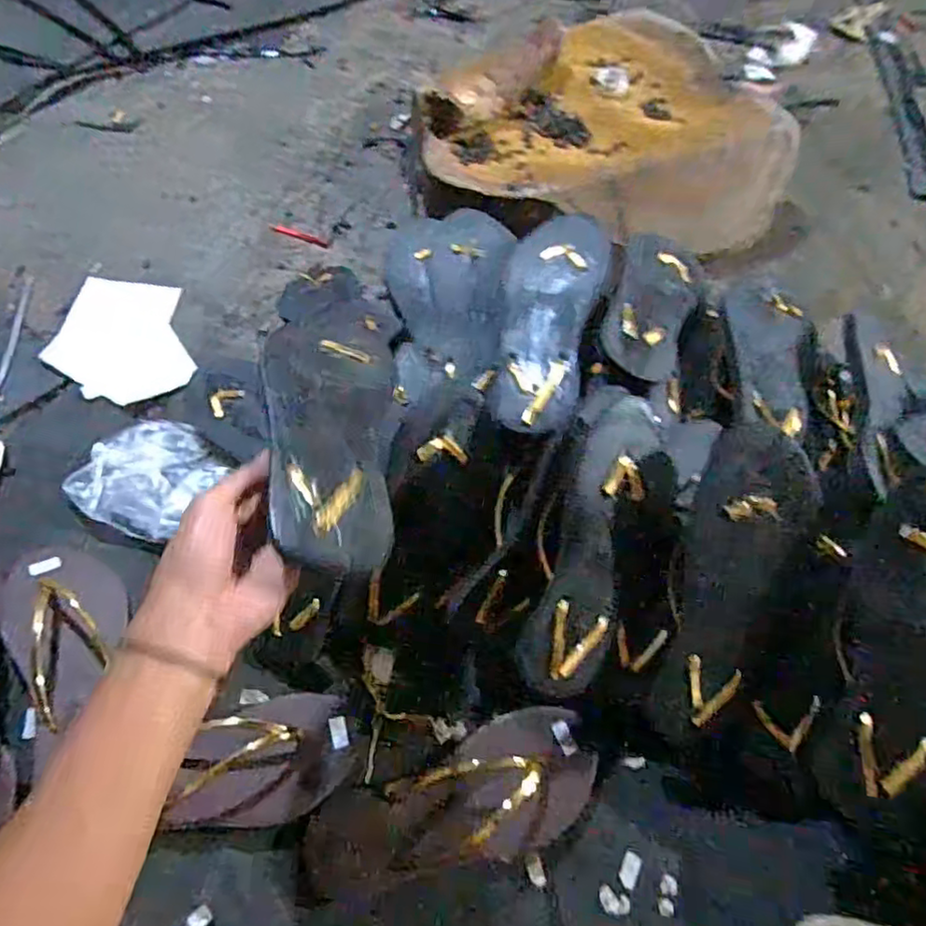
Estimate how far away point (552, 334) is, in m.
0.57
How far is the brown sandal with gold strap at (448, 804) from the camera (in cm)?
50.9
